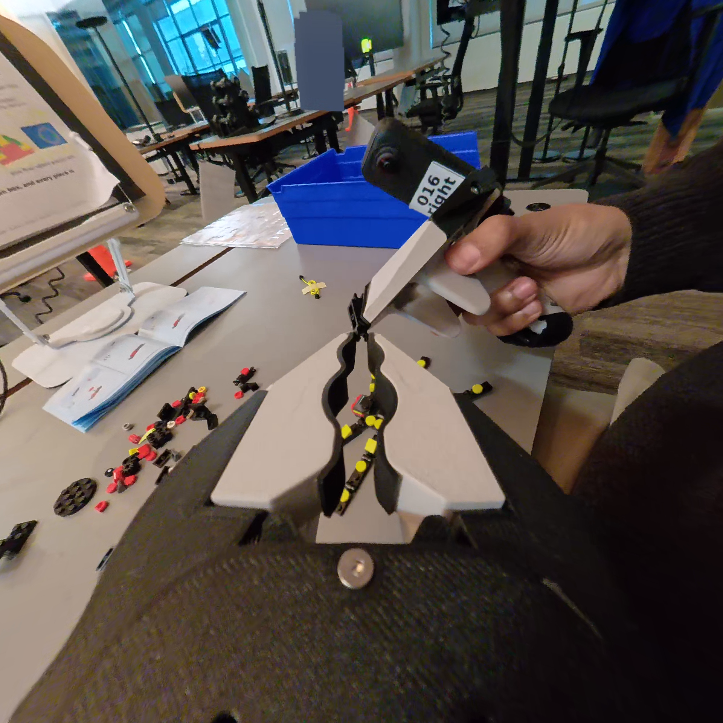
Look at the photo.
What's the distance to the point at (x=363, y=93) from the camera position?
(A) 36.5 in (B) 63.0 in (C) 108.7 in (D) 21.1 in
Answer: (C)
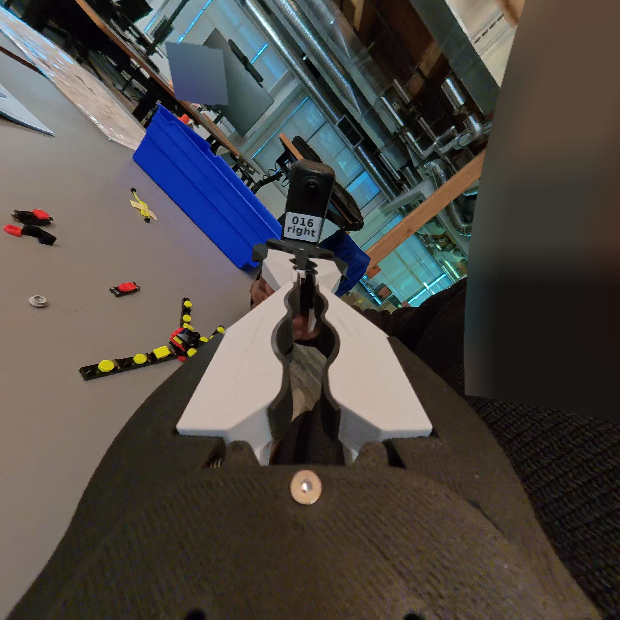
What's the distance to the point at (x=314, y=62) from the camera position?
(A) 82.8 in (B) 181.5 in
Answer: (B)
